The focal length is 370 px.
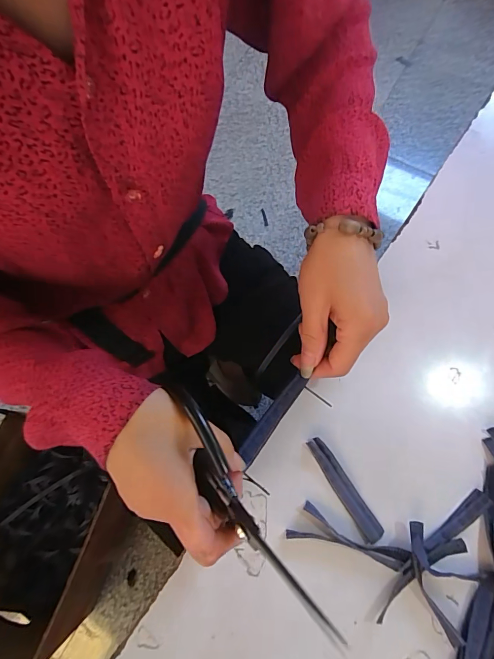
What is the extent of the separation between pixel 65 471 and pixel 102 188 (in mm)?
855

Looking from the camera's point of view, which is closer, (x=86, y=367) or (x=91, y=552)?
(x=86, y=367)

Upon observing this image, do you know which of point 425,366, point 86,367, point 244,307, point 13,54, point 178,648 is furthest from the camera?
point 244,307

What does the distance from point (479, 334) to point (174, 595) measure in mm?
342

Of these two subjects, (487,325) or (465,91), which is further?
(465,91)

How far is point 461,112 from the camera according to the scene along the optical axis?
1415 mm

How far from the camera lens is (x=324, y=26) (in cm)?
28.6

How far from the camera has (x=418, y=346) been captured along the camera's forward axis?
0.339 metres

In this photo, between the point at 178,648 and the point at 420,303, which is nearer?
the point at 178,648

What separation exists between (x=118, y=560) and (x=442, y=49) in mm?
2166

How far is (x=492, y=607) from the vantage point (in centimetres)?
27.0

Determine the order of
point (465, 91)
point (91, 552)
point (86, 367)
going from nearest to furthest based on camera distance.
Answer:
point (86, 367)
point (91, 552)
point (465, 91)

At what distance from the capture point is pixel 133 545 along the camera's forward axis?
39.49 inches

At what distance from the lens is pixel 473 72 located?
1.502 metres

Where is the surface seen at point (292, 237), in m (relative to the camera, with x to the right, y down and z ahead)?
(0.159, -0.321, 1.286)

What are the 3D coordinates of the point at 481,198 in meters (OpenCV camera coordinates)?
(0.247, -0.138, 0.389)

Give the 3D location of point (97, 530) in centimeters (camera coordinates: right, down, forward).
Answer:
(-31.1, 42.1, 77.2)

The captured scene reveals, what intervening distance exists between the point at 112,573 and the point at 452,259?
1082 millimetres

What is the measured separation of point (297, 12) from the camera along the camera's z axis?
0.860 ft

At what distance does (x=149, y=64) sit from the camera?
210 millimetres

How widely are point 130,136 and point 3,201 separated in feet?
0.280

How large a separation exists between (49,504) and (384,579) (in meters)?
0.856

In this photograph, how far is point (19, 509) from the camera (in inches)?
33.43
